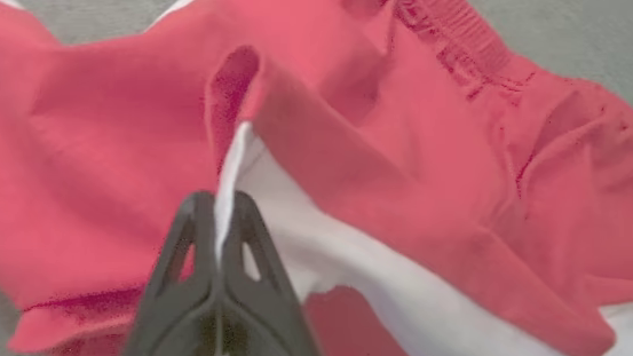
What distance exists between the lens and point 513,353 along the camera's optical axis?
0.151m

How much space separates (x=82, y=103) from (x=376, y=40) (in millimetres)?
130

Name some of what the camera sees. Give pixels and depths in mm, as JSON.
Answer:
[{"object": "garment", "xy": [398, 136], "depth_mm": 195}]

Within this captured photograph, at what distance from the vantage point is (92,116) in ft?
0.435

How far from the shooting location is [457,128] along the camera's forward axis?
0.703 ft

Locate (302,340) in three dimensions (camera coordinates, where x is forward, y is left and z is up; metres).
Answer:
(0.073, 0.002, -0.021)

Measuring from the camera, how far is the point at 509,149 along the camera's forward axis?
0.242 m

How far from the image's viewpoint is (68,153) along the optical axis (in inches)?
5.06

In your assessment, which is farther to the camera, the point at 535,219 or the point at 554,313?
the point at 535,219

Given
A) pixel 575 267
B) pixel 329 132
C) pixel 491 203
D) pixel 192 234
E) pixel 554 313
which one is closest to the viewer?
pixel 192 234

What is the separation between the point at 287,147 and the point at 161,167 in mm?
36

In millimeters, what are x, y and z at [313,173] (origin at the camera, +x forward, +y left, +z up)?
(121, 1, 1)

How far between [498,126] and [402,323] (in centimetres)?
14.0

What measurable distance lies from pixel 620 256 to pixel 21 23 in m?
0.227

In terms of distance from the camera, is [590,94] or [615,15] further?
[615,15]

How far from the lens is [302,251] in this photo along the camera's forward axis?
0.119 m

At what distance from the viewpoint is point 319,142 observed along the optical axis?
0.390 ft

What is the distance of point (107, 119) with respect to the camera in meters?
0.134
